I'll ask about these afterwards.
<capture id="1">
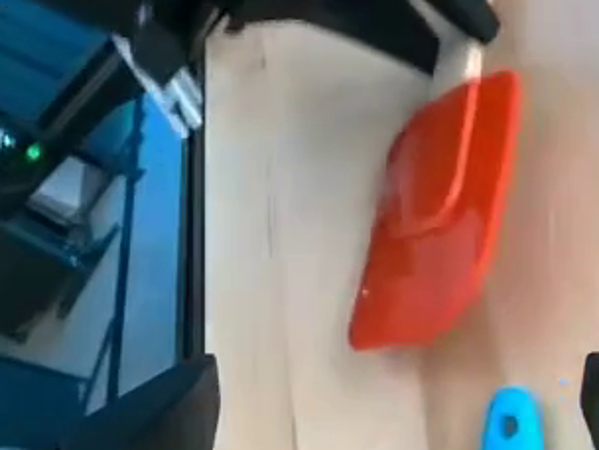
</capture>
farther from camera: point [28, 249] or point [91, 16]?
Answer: Point [28, 249] is further away.
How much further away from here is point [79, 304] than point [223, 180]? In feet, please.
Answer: By about 7.4 ft.
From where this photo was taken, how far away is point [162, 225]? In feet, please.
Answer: About 7.7 ft.
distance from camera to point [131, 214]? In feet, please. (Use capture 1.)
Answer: Around 8.6 ft.
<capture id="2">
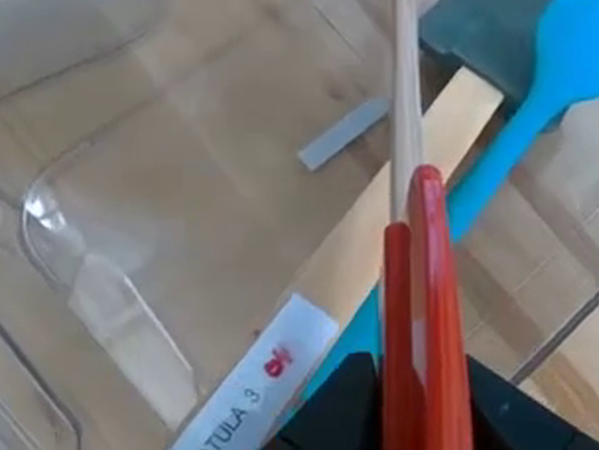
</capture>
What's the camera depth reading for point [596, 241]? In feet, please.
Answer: Somewhere near 0.8 ft.
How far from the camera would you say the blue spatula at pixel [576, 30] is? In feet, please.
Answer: Maybe 0.7 ft.
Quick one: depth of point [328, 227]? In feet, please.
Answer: About 0.8 ft.
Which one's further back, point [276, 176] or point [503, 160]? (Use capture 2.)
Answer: Point [276, 176] is the more distant one.
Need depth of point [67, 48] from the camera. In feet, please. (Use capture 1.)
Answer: 9.4 ft, roughly.
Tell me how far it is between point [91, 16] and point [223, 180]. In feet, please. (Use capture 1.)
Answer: 0.5 ft or so.
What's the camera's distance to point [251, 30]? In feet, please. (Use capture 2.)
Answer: 0.9 ft.
